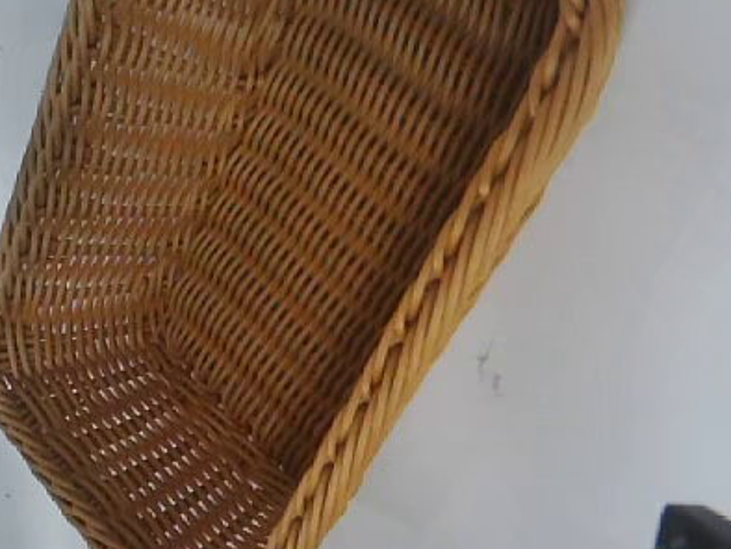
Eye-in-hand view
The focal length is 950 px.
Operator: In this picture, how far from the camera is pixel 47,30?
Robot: Looks like 18.7 inches.
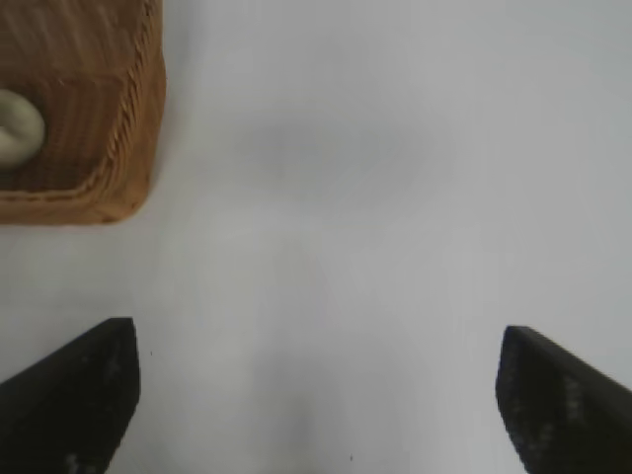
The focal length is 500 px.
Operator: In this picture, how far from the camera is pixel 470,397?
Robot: Looks like 12.4 inches.
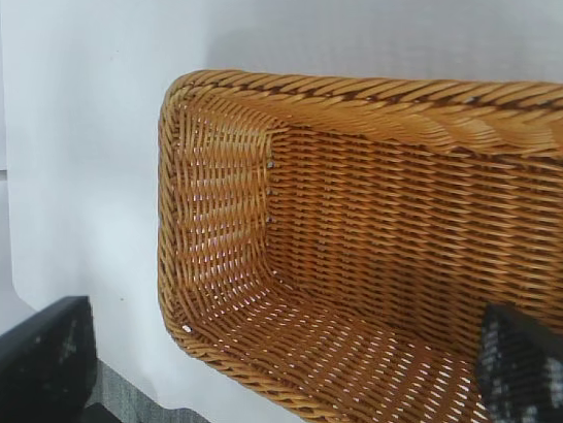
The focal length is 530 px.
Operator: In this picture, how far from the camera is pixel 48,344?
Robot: Looks like 3.9 inches.
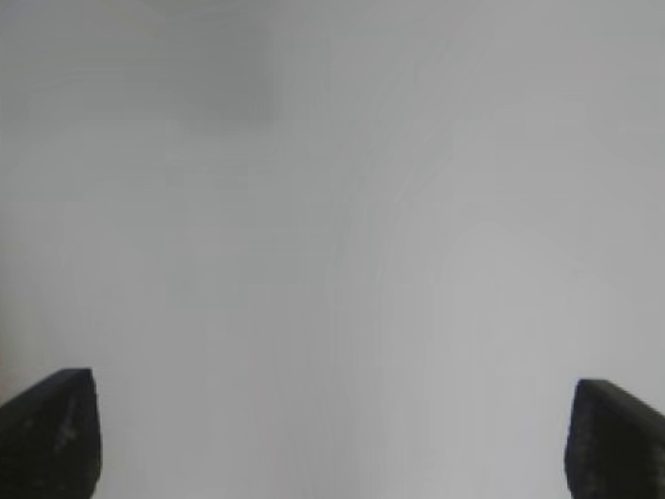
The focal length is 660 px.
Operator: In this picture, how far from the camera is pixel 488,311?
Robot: Looks like 11.9 inches.
